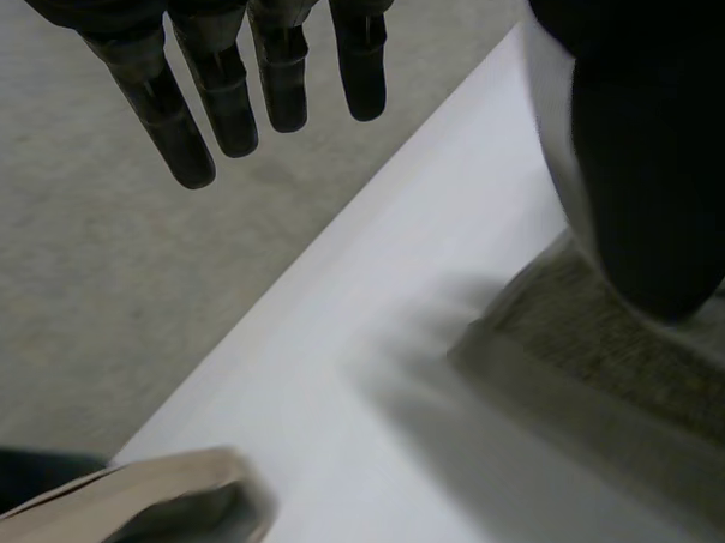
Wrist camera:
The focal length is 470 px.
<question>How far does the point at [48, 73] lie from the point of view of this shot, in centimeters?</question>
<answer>52.5</answer>
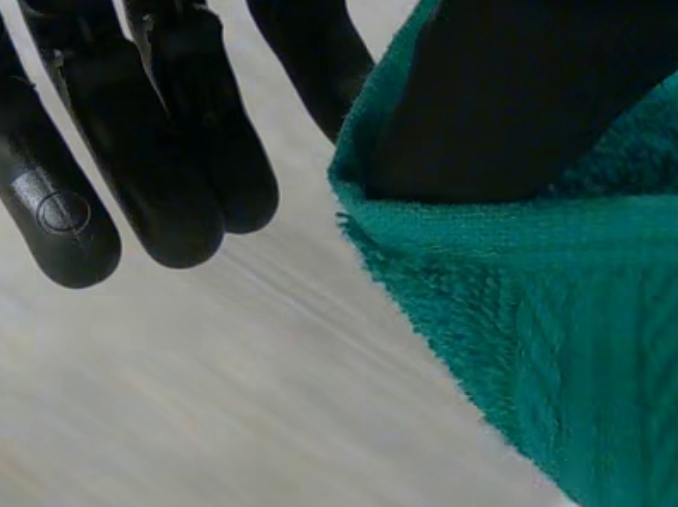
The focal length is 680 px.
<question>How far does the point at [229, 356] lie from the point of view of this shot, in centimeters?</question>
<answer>55.1</answer>
